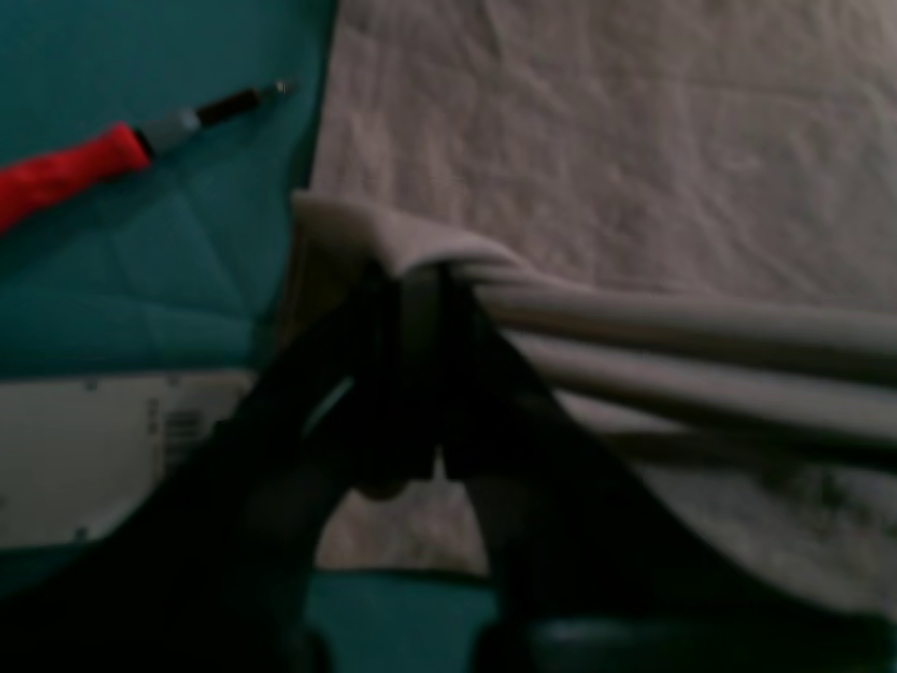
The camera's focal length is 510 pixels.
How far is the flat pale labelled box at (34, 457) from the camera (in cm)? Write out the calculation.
Actual size ≈ 4.6 cm
Edges: (30, 382), (40, 547)
Size in the image = √((40 - 30)² + (547 - 382)²) = 165 px
Distance from the camera = focal length · actual size / size in the image = 510 · 4.6 / 165 = 14.2 cm
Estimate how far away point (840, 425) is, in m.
0.165
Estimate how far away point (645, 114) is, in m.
0.205
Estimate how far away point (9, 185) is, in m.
0.161
